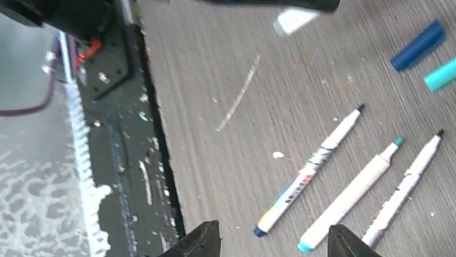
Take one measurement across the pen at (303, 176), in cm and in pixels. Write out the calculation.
Real size ≈ 13.5 cm
Opposite edges: (256, 235), (363, 104)
Size in the image = √((363 - 256)² + (235 - 104)²) = 169 px
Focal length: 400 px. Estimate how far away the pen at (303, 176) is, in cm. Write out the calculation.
Distance from the camera = focal length · real size / size in the image = 400 · 13.5 / 169 = 32.0 cm
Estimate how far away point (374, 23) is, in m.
0.313
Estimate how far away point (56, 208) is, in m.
0.484
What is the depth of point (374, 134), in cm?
30.2
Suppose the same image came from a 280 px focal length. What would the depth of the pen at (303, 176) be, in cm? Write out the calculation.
Distance from the camera = focal length · real size / size in the image = 280 · 13.5 / 169 = 22.4 cm
